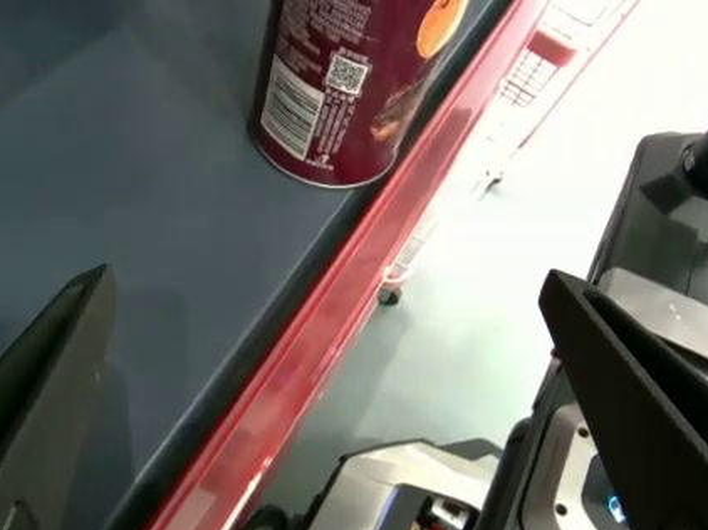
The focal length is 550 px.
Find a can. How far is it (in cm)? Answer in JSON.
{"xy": [353, 51], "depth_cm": 17.2}
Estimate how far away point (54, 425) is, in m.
0.09
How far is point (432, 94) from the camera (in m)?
0.27
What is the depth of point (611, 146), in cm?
177.3
